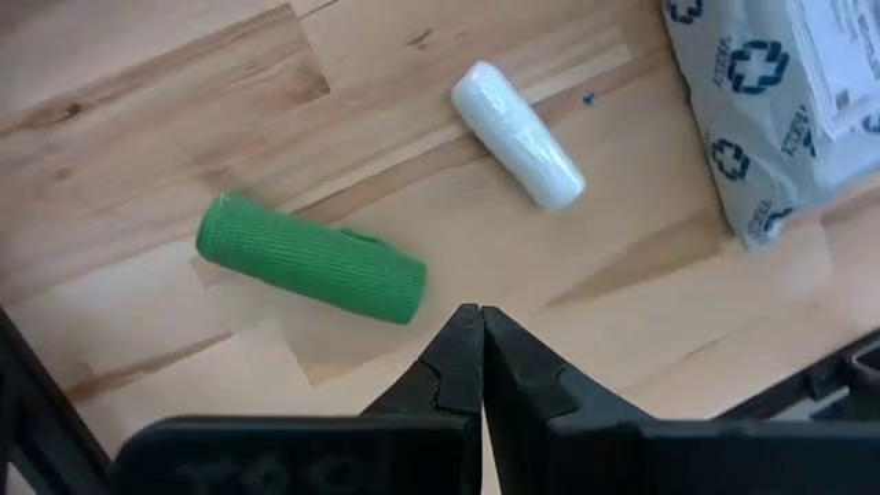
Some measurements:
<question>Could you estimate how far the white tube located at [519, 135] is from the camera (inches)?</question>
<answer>8.2 in</answer>
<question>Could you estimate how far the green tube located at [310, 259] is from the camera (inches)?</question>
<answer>7.9 in</answer>
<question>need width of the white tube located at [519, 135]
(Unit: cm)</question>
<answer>2.7 cm</answer>
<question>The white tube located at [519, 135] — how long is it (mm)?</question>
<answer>79 mm</answer>
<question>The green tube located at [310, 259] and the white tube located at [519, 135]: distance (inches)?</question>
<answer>4.4 in</answer>
